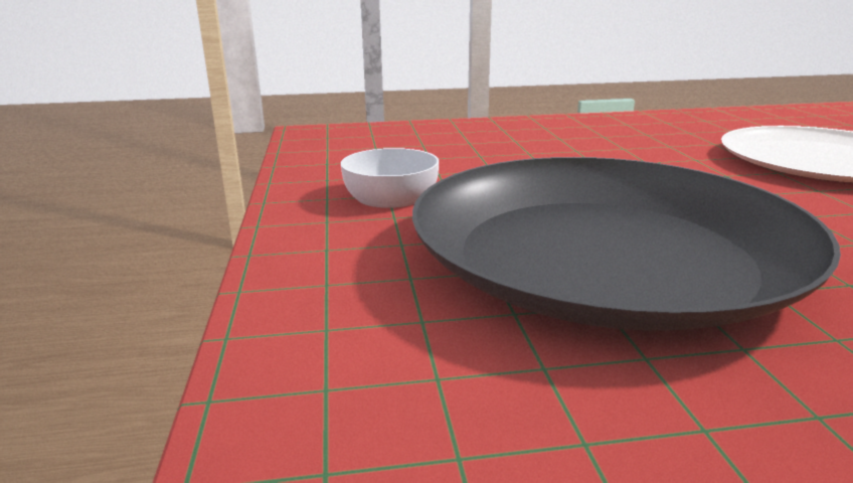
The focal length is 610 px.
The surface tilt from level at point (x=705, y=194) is 43 degrees.
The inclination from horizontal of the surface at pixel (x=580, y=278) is 0 degrees.
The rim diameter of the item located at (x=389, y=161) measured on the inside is 6.6 centimeters.
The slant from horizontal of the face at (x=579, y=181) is 39 degrees.
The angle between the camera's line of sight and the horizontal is 24 degrees.
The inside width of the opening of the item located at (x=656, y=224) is 20.7 centimeters.
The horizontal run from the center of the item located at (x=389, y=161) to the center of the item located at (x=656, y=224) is 16.2 centimeters.
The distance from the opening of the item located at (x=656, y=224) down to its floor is 2.4 centimeters.
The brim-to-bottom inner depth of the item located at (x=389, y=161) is 2.0 centimeters.
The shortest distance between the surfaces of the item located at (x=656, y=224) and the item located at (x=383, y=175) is 2.2 centimeters.
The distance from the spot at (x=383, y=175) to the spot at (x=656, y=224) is 19.6 centimeters.
